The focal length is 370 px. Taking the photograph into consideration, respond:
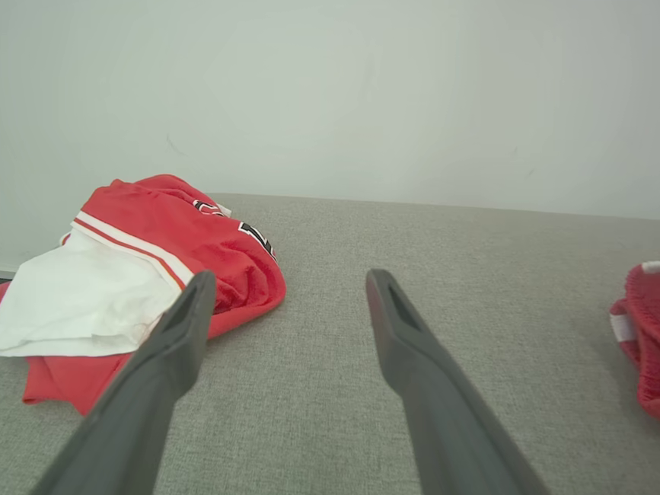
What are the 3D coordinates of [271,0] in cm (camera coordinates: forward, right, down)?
(52.4, -8.2, -34.6)

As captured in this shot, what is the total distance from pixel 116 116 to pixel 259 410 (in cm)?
59.6

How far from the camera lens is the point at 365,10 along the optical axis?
1.734ft

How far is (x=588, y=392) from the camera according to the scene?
225 mm

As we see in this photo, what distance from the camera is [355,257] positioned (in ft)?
1.091

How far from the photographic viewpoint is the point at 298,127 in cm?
59.8

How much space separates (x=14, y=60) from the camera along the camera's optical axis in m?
0.557

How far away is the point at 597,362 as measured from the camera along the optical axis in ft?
0.799

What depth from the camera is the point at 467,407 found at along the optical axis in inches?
2.75

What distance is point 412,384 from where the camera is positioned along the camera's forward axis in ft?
0.266

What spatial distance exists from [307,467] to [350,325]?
0.101 meters

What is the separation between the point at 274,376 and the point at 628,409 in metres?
0.204

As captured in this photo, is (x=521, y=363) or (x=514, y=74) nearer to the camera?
(x=521, y=363)

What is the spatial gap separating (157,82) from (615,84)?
2.207 feet

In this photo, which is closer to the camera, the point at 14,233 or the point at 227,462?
the point at 227,462

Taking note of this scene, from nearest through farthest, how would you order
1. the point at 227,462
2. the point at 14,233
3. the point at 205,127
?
the point at 227,462 → the point at 205,127 → the point at 14,233

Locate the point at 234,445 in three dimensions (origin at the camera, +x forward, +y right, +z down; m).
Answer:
(0.184, -0.050, 0.105)

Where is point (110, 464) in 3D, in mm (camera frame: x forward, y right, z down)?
(52, -34, 34)

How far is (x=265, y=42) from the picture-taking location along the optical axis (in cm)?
54.6

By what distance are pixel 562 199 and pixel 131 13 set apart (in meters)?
0.729

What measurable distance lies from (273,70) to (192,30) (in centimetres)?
13.2

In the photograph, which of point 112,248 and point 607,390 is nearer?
point 607,390

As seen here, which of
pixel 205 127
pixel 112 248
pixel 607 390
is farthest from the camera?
pixel 205 127
